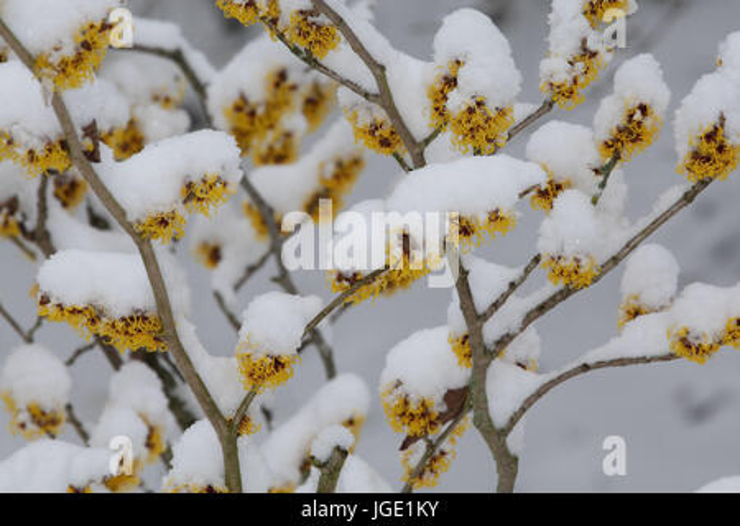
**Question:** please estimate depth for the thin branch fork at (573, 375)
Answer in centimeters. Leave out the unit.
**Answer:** 77.0

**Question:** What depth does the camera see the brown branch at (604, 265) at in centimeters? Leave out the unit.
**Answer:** 73.4

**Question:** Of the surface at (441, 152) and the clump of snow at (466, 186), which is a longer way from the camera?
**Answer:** surface at (441, 152)

